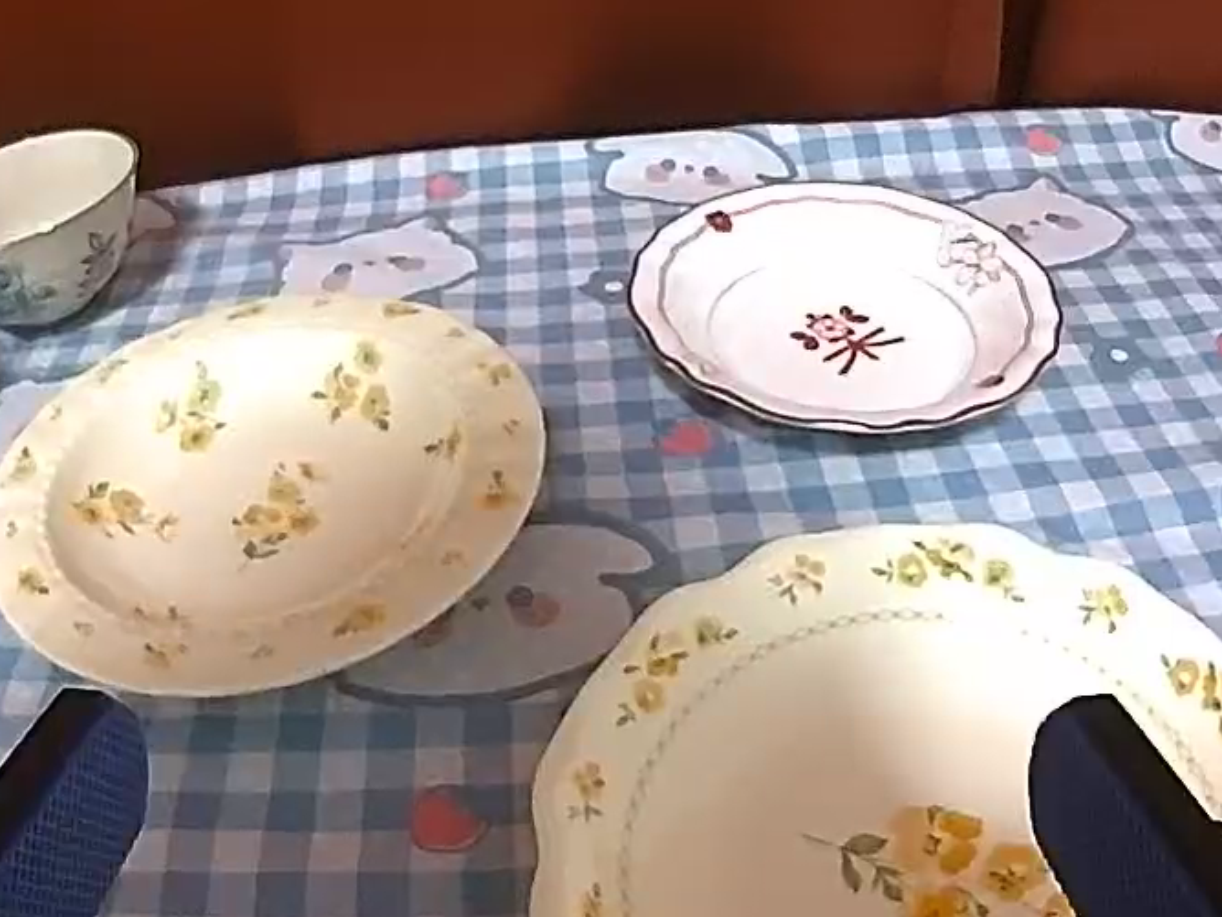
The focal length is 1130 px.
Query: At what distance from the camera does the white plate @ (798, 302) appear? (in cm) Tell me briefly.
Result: The white plate @ (798, 302) sits 48.4 centimeters from the camera.
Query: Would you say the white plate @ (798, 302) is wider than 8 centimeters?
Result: Yes.
